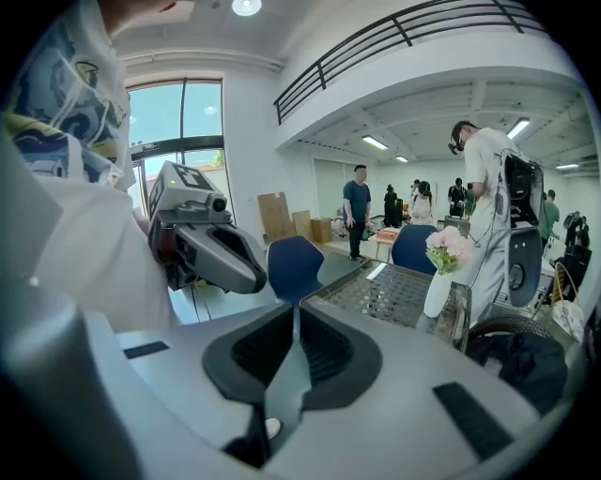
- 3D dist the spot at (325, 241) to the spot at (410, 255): 3.31 m
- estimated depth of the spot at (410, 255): 0.93 m
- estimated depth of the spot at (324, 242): 4.20 m
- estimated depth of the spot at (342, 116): 2.25 m
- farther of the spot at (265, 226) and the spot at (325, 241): the spot at (325, 241)
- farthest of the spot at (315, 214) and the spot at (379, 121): the spot at (315, 214)
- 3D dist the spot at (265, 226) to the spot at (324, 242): 1.82 m
